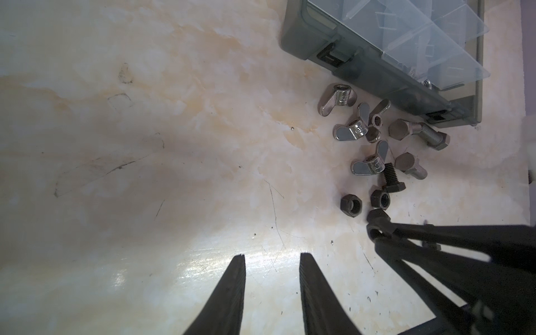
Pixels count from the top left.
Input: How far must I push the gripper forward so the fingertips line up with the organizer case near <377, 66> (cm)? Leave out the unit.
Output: 14
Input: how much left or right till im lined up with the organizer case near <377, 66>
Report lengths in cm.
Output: right 11
